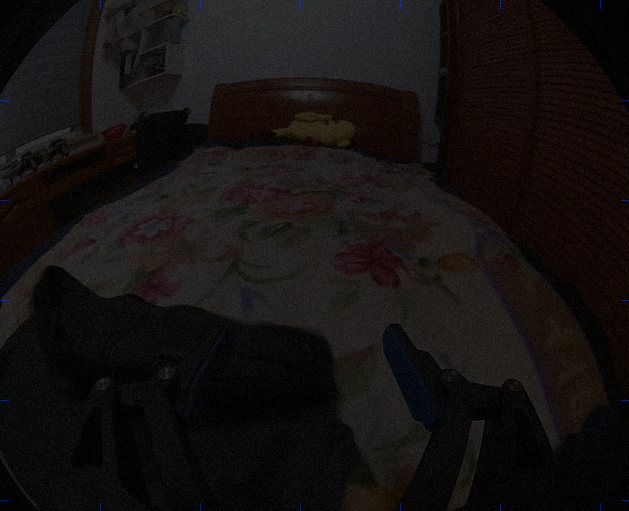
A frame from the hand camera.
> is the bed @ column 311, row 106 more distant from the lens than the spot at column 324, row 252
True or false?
true
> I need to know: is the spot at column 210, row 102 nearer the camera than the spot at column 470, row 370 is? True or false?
false
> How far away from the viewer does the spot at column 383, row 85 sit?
1.29 m
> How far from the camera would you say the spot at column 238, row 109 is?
1.42 m
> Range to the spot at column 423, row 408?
0.06 m
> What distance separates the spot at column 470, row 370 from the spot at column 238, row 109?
1.83 m
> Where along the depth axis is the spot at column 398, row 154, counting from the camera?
1.42 m
